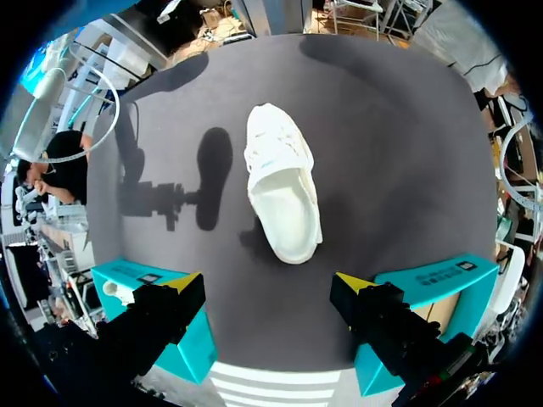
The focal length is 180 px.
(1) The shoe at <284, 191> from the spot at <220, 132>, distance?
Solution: I'd say 228 mm.
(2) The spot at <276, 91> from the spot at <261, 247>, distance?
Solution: I'd say 342 mm.
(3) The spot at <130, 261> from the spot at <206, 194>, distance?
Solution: I'd say 386 mm.
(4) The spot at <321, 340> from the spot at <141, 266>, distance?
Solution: I'd say 536 mm.
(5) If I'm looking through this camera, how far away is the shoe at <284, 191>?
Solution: 245 mm or so.
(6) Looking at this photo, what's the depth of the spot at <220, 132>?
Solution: Close to 364 mm.
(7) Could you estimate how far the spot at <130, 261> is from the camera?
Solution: Looks like 439 mm.
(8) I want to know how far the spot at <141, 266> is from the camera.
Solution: Close to 410 mm.
